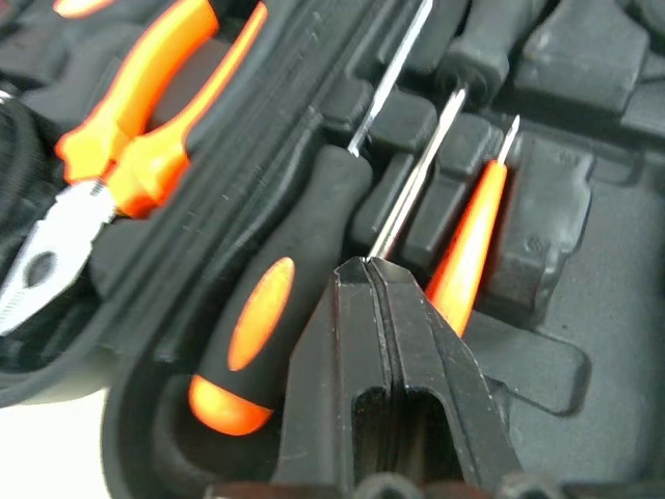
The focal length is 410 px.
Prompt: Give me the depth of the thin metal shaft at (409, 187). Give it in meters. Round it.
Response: Estimated at 0.12 meters.

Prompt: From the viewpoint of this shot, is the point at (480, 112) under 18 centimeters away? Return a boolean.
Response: true

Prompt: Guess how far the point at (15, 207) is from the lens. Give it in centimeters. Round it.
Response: Maybe 12 centimeters.

